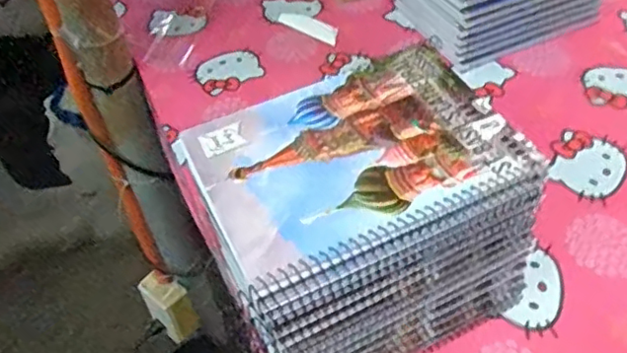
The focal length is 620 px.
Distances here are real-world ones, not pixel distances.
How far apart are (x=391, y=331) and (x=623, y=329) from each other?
0.190 m

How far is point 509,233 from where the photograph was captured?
0.424 m

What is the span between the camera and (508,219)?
1.345 ft

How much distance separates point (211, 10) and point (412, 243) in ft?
1.871

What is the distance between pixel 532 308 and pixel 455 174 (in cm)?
17.7

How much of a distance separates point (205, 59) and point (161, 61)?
0.181ft

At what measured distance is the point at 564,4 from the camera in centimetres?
71.0

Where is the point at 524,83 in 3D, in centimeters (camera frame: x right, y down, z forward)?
(23.6, -10.4, 68.8)

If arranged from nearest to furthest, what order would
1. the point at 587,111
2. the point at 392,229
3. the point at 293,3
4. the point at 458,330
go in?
the point at 392,229
the point at 458,330
the point at 587,111
the point at 293,3

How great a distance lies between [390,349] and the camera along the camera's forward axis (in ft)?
1.476

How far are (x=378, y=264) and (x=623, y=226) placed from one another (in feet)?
0.947

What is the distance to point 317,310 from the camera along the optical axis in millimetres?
375

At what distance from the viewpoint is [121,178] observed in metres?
0.853

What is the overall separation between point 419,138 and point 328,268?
0.112m

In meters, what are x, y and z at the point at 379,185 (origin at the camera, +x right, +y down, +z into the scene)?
(0.041, 0.006, 0.382)

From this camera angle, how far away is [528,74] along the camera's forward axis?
69.7 cm

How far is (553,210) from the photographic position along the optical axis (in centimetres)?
55.7

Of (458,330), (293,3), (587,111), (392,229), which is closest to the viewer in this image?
(392,229)

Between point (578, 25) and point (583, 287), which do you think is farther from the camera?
point (578, 25)

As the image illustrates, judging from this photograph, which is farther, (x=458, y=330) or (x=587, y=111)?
(x=587, y=111)

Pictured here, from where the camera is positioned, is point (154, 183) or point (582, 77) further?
point (154, 183)

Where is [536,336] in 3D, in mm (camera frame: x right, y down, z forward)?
(174, 125, 479)

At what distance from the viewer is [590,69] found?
27.09 inches
